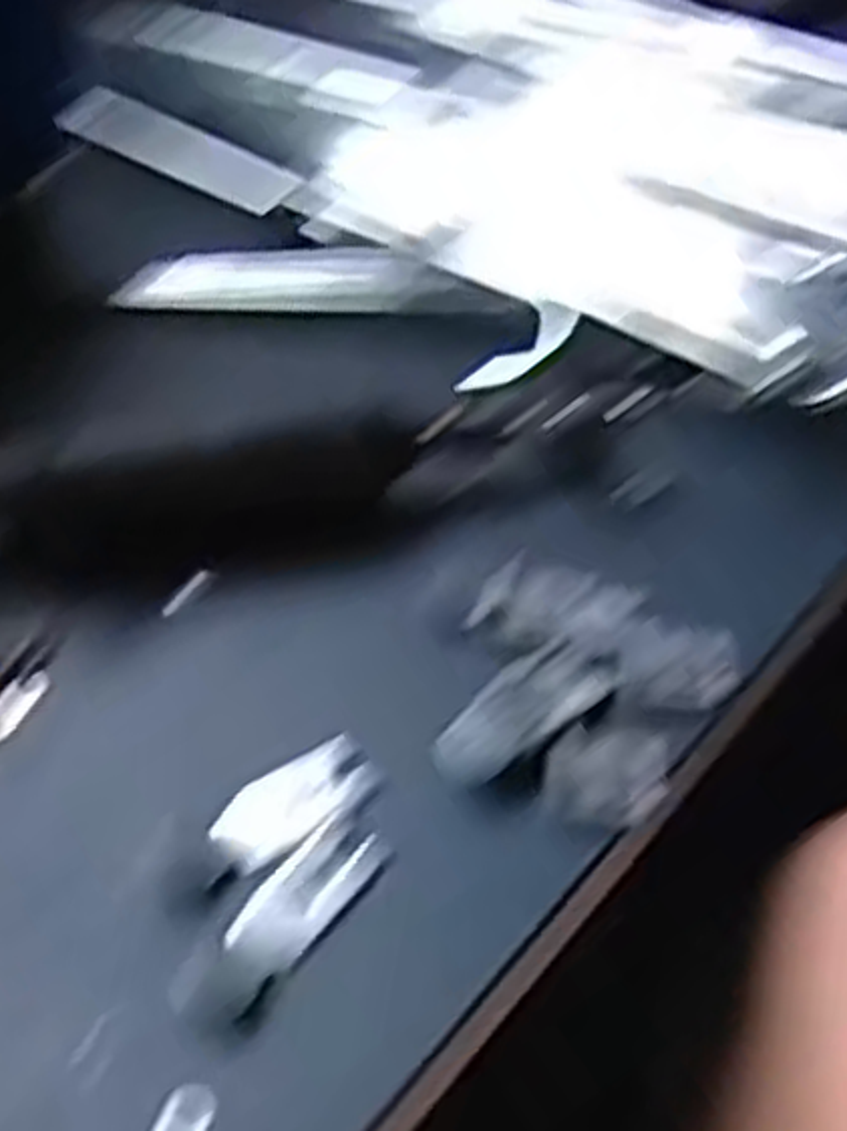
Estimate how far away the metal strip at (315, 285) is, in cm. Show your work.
Edge pixels: (108, 299), (519, 304)
Real size ≈ 16.9 cm
Size in pixels = sqrt((519 - 108)^2 + (304 - 299)^2) = 411 px
Focal length ≈ 1410 px
Depth = focal length * real size / size in pixels = 1410 * 16.9 / 411 = 58.0 cm
